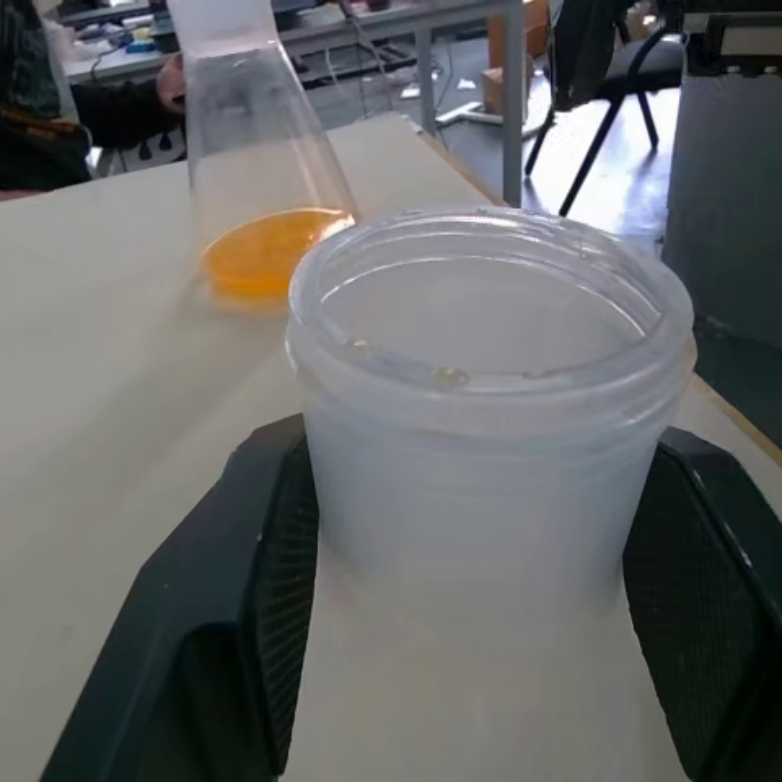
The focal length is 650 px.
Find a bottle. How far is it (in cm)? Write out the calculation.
Pixel: (264, 219)
Edges: (190, 158), (327, 143)
Size in pixels = √((327 − 190)² + (158 − 143)²) = 138 px
Real size ≈ 6.4 cm
Distance = focal length × real size ÷ size in pixels = 650 × 6.4 ÷ 138 = 30.1 cm
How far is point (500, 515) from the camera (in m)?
0.073
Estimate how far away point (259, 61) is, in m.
0.276
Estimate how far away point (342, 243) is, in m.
0.095
